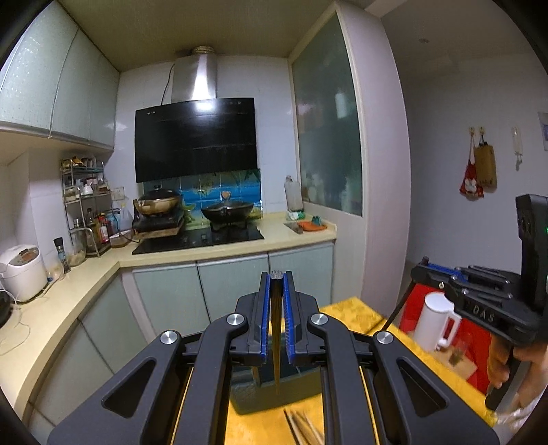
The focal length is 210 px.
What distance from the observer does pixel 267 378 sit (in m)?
0.29

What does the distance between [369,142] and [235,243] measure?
806 mm

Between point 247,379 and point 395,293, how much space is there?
1.08 meters

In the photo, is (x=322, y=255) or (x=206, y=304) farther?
(x=322, y=255)

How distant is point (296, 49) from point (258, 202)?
4.179 ft

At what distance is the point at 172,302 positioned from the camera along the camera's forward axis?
989mm

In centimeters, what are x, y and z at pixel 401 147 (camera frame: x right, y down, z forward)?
(62.2, -39.2, 84.0)

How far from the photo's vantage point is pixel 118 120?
1.12 meters

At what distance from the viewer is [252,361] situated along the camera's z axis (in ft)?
0.20

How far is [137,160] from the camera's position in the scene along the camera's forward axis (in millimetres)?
1146

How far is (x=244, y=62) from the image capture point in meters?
1.29

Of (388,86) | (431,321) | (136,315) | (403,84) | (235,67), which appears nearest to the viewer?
(431,321)

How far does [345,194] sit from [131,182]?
1.44 metres

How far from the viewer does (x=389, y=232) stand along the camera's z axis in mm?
920

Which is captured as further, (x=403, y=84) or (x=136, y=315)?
(x=403, y=84)

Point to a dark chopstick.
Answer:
(276, 329)

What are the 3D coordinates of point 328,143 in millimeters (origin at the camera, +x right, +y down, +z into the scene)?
(312, -480, 1115)

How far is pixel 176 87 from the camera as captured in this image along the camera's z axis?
3.686ft
